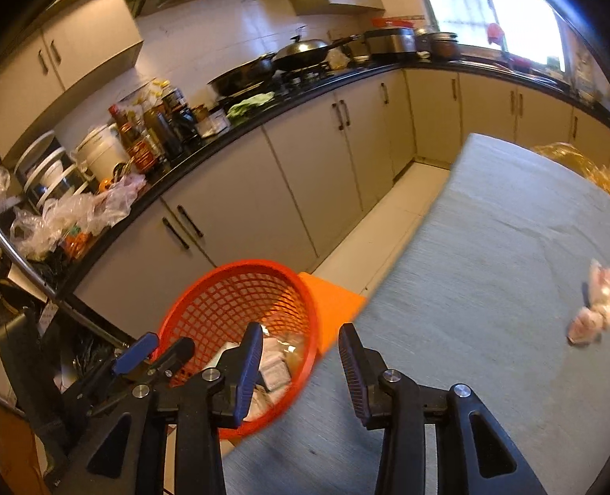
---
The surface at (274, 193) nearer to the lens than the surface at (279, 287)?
no
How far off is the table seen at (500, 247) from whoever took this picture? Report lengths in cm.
19.5
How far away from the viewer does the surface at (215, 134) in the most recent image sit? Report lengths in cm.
65.4
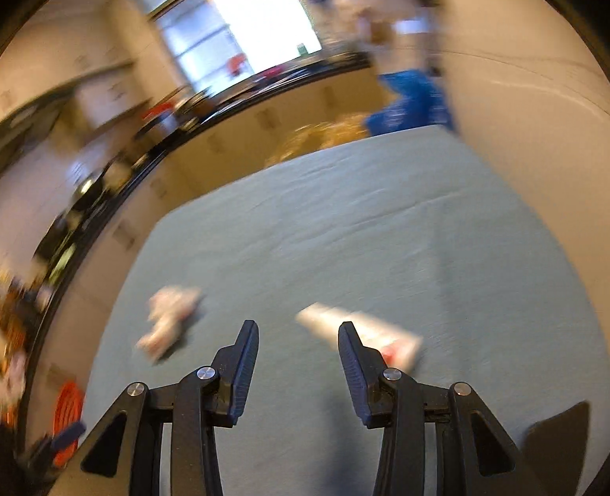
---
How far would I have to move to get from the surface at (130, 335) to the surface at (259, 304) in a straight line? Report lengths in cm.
24.4
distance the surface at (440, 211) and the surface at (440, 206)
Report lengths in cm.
1.1
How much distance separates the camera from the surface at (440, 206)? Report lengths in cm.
25.4
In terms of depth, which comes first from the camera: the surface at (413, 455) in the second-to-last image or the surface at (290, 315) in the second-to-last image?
surface at (413, 455) in the second-to-last image
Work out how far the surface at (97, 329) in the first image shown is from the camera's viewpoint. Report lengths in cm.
51.3
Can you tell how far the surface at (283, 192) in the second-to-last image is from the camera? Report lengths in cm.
87.5
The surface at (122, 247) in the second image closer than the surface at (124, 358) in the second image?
no
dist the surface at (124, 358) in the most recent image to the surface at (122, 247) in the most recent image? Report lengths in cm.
95.7
